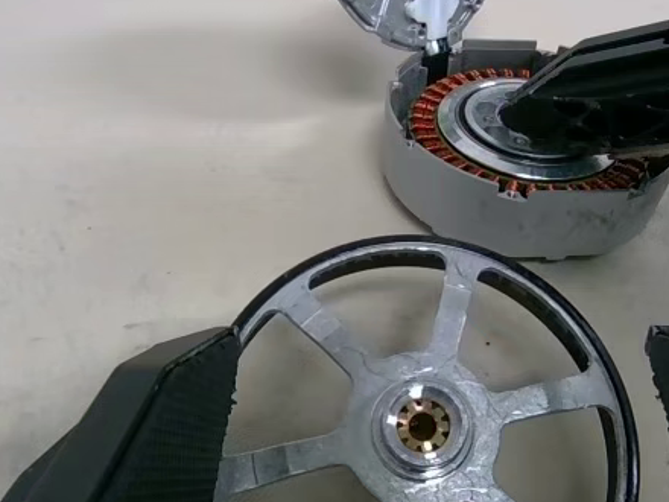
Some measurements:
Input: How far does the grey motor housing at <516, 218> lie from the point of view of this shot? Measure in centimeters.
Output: 16.4
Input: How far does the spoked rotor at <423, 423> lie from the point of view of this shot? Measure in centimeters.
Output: 11.3
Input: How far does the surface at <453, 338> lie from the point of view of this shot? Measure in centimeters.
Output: 12.1
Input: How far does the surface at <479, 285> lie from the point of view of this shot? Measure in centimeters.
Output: 17.0
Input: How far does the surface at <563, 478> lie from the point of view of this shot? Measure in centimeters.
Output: 12.4
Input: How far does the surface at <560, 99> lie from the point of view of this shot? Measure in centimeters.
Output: 16.5
